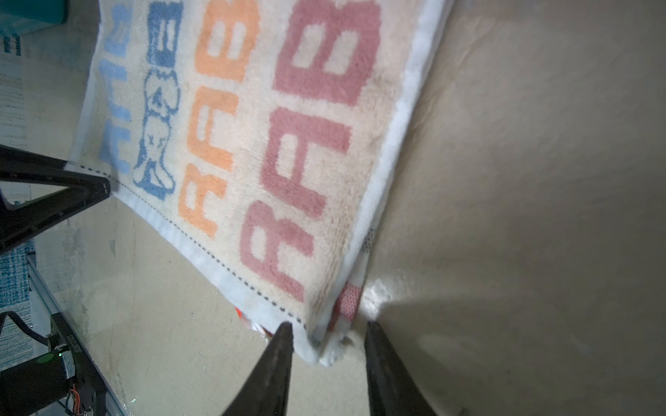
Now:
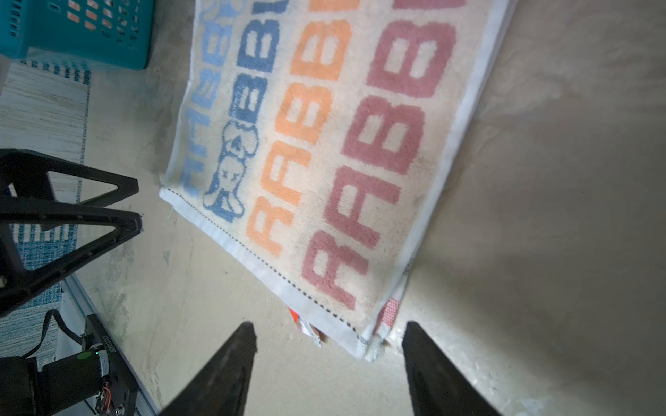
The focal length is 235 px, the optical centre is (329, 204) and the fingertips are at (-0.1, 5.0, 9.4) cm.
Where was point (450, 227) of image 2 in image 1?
[423, 180]
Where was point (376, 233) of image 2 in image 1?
[323, 198]
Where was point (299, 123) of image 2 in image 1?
[223, 56]
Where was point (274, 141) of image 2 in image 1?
[198, 88]
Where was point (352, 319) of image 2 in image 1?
[303, 313]
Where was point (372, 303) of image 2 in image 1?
[321, 293]
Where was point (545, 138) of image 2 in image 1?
[570, 23]
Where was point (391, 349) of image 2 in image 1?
[354, 349]
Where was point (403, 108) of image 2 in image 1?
[351, 7]
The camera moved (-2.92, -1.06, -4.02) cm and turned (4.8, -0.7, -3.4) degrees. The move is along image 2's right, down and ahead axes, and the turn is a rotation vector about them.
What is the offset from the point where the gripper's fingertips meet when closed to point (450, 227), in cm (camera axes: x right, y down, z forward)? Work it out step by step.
Same point in image 1: (423, 180)
Lens distortion: small
With the camera's turn undone = (423, 180) rotated by (-4.8, 0.7, 3.4) degrees = (427, 205)
Shift in x = 427 − 450 = -23 px
Pixels from centre = 427 − 329 = 98 px
Depth = (focal length × move right − pixels from centre × move ahead) / shift = (235 × (-2.92) − 98 × (-4.02)) / (-23) = (-686.2 − (-393.96)) / (-23) = -292.24 / (-23) = 12.7 cm
Right of the camera = (x − centre x) × depth / focal length = (450 − 329) × 12.7 / 235 = 6.5 cm
Down from the camera = (y − centre y) × depth / focal length = (227 − 204) × 12.7 / 235 = 1.2 cm
Offset = (right, down, depth) − fingertips = (6.5, 1.2, 12.7) − (-0.1, 5.0, 9.4) = (6.6, -3.8, 3.3) cm
If I closed now, would that point be between the fingertips? no
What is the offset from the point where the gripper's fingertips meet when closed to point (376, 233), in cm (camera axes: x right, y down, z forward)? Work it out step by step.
Same point in image 1: (323, 198)
Lens distortion: small
With the camera's turn undone = (323, 198) rotated by (-4.8, 0.7, 3.4) degrees = (326, 217)
Shift in x = 326 − 376 = -50 px
Pixels from centre = 326 − 329 = -3 px
Depth = (focal length × move right − pixels from centre × move ahead) / shift = (235 × (-2.92) − (-3) × (-4.02)) / (-50) = (-686.2 − 12.06) / (-50) = -698.26 / (-50) = 14.0 cm
Right of the camera = (x − centre x) × depth / focal length = (376 − 329) × 14.0 / 235 = 2.8 cm
Down from the camera = (y − centre y) × depth / focal length = (233 − 204) × 14.0 / 235 = 1.7 cm
Offset = (right, down, depth) − fingertips = (2.8, 1.7, 14.0) − (-0.1, 5.0, 9.4) = (2.9, -3.3, 4.6) cm
If I closed now, would that point be between the fingertips? no
